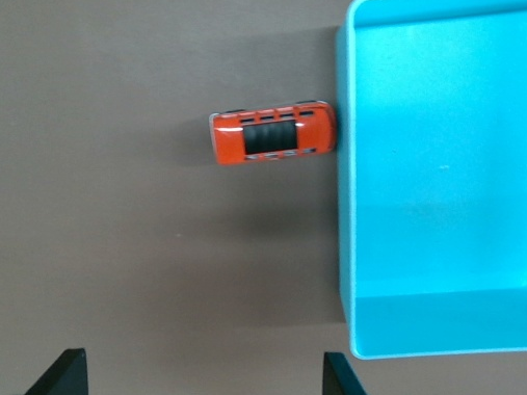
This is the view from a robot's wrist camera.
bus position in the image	x=273, y=136
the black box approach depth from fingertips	Not visible
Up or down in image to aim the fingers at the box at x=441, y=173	Up
